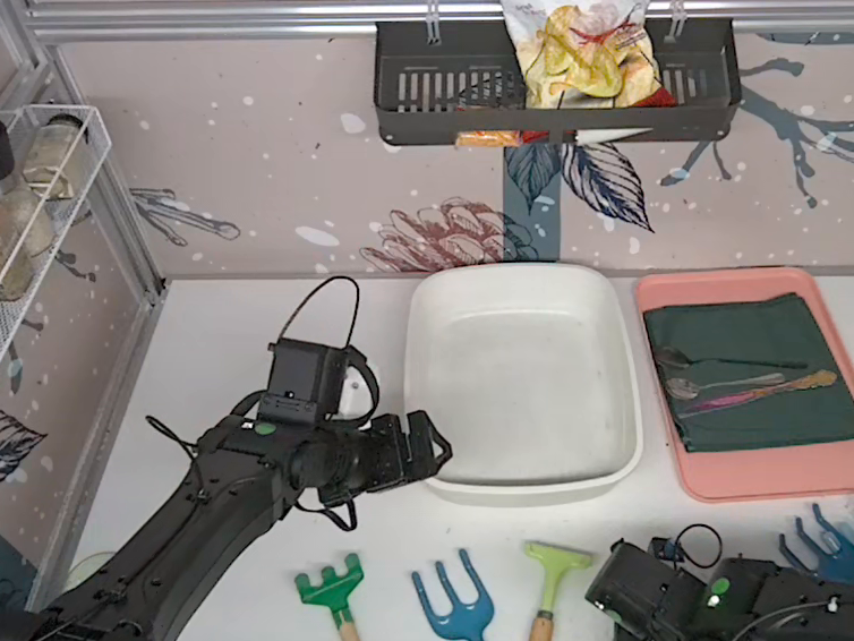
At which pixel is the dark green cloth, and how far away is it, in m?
(784, 330), 1.153 m
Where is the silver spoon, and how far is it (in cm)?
(681, 389), 106.9 cm
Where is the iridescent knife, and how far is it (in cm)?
(822, 376), 110.0 cm
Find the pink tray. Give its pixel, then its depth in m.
(813, 468), 1.014 m
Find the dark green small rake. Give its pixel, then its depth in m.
(334, 591), 0.920 m
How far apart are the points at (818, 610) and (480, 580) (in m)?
0.446
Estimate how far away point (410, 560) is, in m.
0.938
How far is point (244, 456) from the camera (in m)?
0.604
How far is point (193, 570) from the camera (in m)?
0.614
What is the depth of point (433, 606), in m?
0.907
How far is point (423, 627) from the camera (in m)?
0.896
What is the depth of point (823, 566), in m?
0.934
